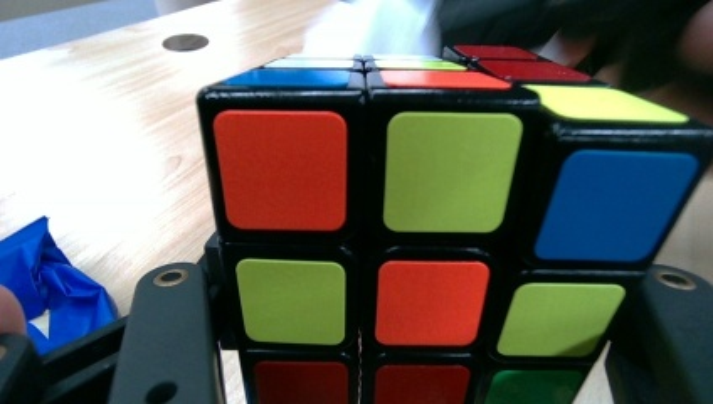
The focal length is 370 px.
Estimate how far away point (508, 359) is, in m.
0.07
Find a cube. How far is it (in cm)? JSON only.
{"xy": [446, 209], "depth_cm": 5.8}
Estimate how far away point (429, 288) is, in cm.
6.4
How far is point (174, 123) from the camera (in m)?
0.30
